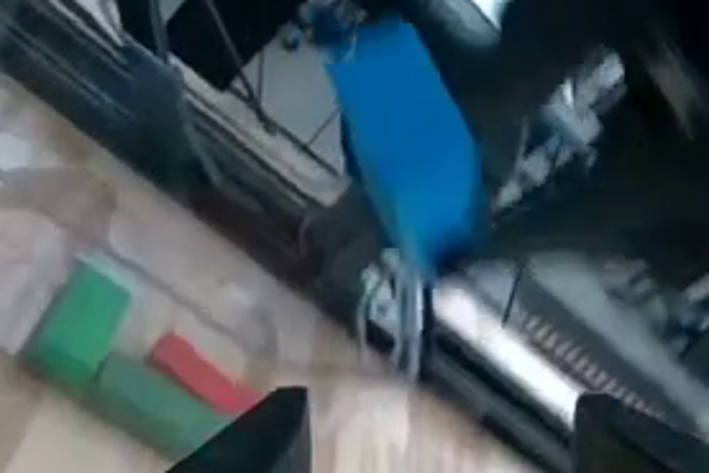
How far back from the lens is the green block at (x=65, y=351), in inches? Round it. Close to 14 inches.
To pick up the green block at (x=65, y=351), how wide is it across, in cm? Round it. I'd put it at 3 centimeters.
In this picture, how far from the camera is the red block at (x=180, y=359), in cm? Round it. About 42 centimeters.
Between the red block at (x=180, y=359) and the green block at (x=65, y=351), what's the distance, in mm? About 65 millimeters.
